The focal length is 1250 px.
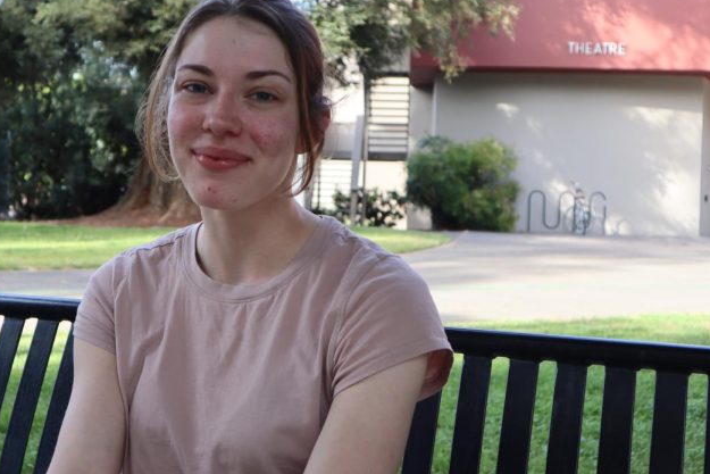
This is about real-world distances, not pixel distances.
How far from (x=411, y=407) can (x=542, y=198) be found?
2596cm

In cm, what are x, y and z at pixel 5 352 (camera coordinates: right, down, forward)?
(-90, 30, 321)

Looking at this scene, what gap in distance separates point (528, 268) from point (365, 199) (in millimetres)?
11552

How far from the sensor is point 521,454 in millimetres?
2728

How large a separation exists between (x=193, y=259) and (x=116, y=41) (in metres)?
20.4

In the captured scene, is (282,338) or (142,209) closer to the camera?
(282,338)

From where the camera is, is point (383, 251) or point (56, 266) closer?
point (383, 251)

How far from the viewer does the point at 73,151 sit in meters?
29.5

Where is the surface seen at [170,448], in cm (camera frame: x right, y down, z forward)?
(-33, 38, 226)

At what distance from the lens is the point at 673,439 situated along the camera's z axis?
2.64m

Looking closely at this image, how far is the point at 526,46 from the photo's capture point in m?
26.3

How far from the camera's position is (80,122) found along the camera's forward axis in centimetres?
2899

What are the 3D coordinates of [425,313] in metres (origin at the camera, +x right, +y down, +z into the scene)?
(0.12, 0.13, 2.20)

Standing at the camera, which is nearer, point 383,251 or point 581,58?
point 383,251

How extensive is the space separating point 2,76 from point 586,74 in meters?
12.4

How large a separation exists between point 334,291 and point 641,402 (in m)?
4.52

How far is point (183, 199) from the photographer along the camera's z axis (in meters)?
24.5

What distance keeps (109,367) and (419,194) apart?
23.6 m

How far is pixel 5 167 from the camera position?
29405 millimetres

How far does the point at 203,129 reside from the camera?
2.28 meters

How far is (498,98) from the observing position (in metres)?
27.7

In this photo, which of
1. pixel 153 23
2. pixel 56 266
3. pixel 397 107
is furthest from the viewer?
pixel 397 107

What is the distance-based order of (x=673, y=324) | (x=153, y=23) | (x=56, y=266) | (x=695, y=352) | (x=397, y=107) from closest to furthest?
(x=695, y=352)
(x=673, y=324)
(x=56, y=266)
(x=153, y=23)
(x=397, y=107)
